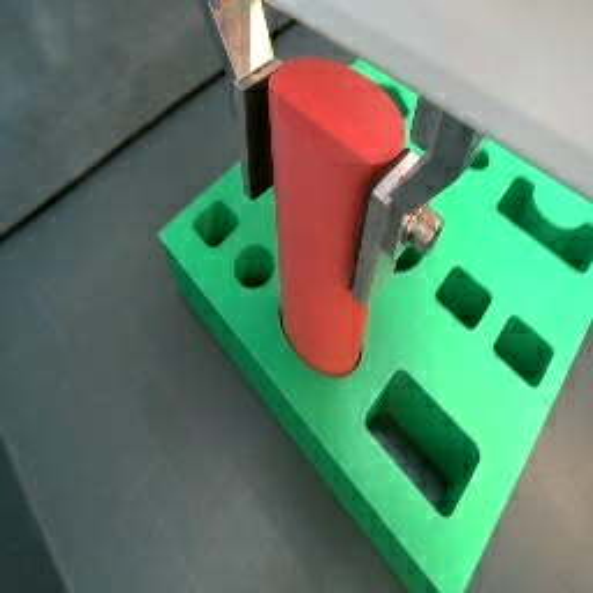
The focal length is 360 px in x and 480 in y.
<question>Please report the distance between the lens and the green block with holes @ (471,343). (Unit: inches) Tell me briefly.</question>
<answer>Approximately 8 inches.</answer>
